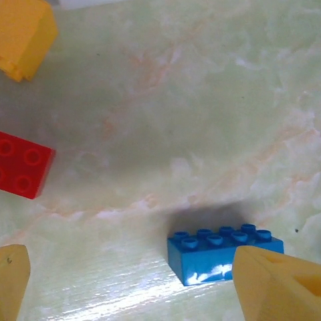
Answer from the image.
fingertips to the yellow brick at (11, 37) - 12.3 cm
jaw alignment to the blue brick at (224, 254) - Right by 5.5 cm / down by 5.1 cm
the blue brick at (224, 254) approach-axis distance ahead of gripper - 3.9 cm
